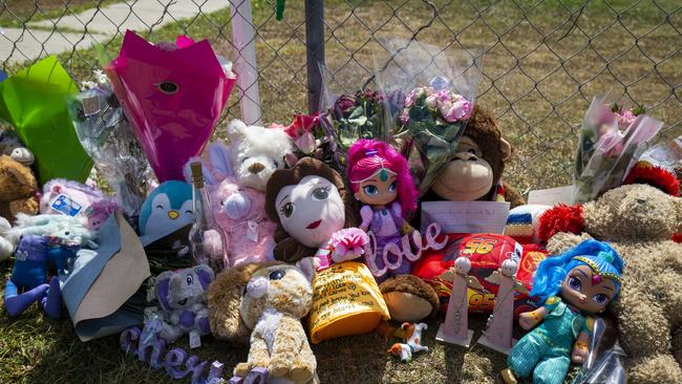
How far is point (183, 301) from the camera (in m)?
1.94
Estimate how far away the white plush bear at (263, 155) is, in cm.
225.4
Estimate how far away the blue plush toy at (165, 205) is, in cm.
220.1
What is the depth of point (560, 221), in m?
2.07
